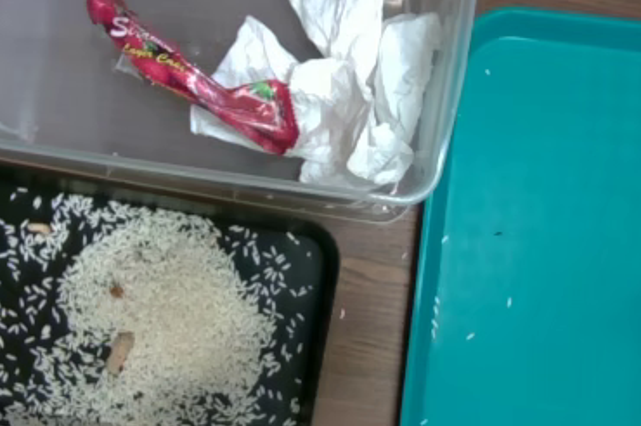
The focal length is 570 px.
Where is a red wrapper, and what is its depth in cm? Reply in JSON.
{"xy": [200, 83], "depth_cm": 33.2}
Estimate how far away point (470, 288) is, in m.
0.383
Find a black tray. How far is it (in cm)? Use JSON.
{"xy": [310, 387], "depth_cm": 37.7}
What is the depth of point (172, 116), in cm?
37.4
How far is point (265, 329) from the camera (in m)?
0.379
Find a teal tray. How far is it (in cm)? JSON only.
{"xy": [607, 267], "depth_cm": 38.5}
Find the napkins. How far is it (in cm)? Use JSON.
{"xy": [347, 75], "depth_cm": 33.4}
